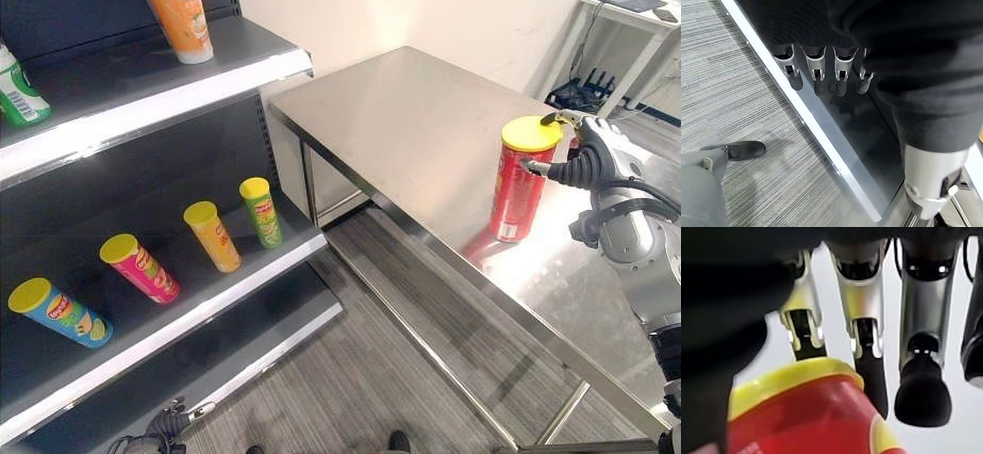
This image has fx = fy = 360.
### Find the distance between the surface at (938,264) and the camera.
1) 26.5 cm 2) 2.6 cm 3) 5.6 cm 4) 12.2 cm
4

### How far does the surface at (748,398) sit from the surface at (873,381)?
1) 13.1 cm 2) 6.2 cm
2

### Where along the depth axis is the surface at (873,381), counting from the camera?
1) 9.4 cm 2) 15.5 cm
2

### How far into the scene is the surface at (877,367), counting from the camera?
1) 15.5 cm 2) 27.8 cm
1

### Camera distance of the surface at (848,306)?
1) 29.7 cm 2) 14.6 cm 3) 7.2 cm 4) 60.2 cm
2

